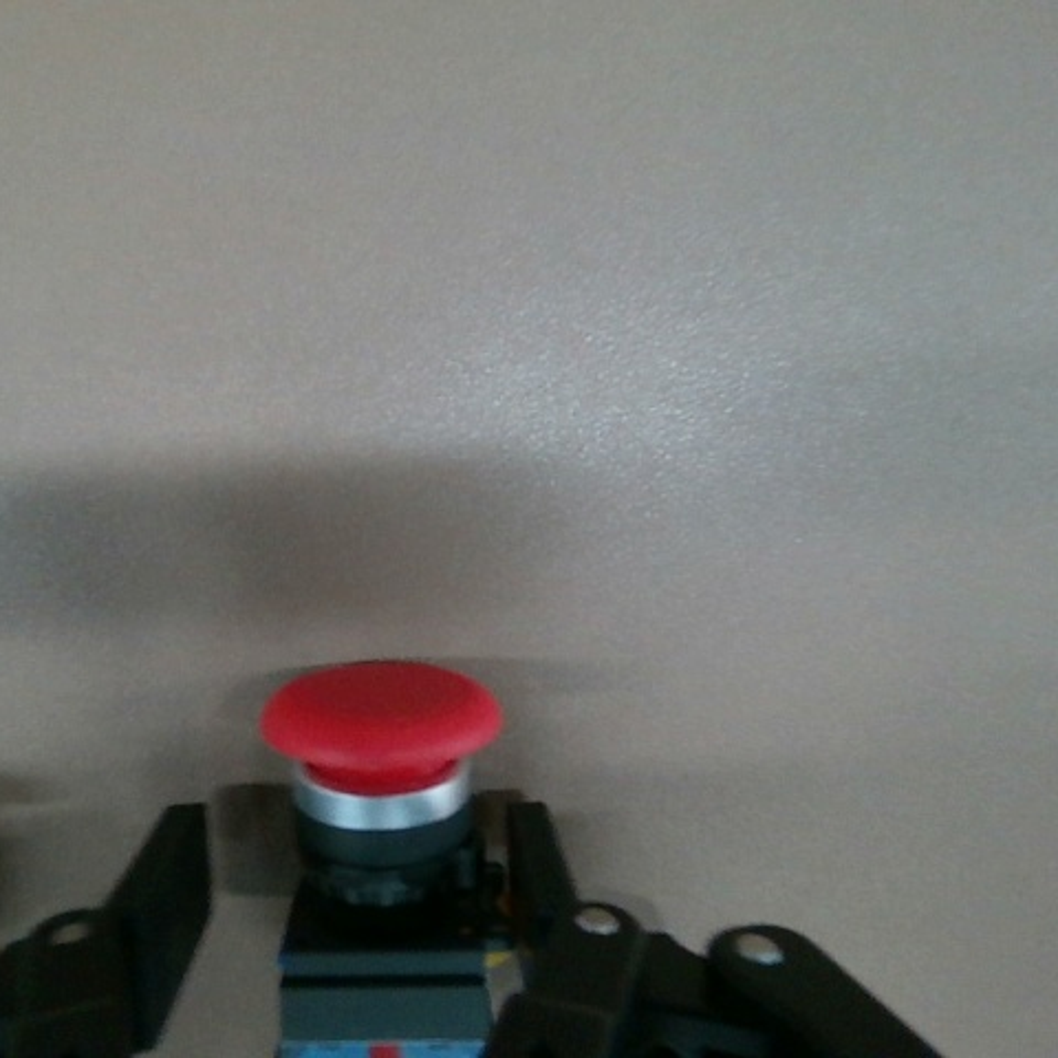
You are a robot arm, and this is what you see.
Looking through the camera, the red cap at (378,728) is about 13.9cm away.
The estimated length of the red cap at (378,728) is 4.0cm.
